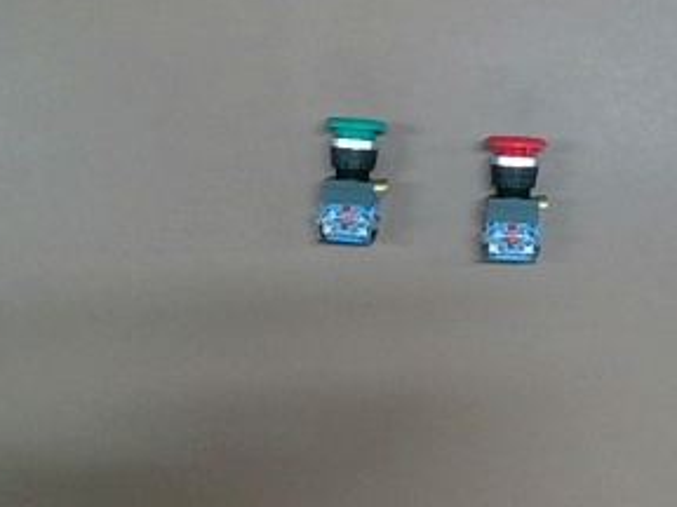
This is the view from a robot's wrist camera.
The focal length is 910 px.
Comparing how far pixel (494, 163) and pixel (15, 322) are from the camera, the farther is pixel (15, 322).
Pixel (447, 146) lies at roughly 58cm from the camera.
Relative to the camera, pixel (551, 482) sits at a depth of 59cm.
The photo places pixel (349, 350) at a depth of 61cm.
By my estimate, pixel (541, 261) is 58cm from the camera.
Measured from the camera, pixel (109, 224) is 63cm away.
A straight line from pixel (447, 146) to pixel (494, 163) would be 4cm long.
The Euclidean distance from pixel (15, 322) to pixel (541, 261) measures 35cm.
